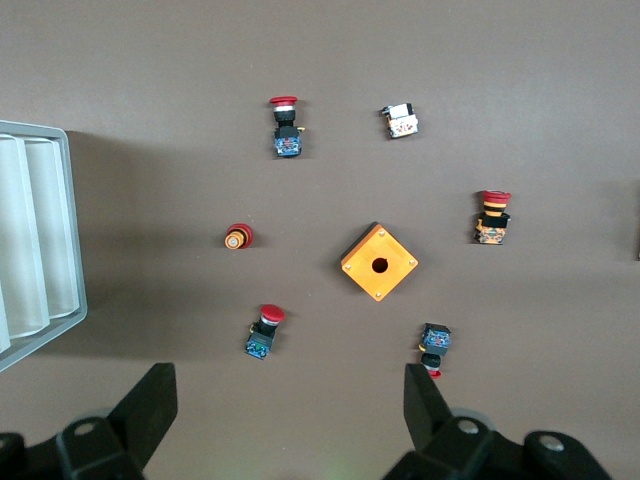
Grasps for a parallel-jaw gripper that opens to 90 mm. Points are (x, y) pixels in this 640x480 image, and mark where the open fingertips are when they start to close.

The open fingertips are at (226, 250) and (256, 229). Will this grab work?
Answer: Yes

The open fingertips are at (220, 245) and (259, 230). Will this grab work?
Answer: Yes

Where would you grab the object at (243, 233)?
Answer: [[219, 245], [259, 228]]

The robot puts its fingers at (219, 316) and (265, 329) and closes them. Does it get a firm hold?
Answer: No

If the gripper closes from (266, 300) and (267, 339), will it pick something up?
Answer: No

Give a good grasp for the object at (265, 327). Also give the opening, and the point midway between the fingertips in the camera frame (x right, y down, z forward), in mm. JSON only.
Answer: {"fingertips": [[246, 321], [281, 335]], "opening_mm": 59, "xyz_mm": [-91, 130, 600]}

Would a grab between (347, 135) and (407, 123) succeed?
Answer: No

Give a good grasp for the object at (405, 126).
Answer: [[379, 126], [418, 116]]

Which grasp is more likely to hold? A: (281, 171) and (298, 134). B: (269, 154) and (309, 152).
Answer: B

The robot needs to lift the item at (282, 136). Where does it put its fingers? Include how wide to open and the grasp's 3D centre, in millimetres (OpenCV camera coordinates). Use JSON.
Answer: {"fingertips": [[268, 129], [306, 126]], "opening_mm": 53, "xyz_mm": [-50, -162, 538]}

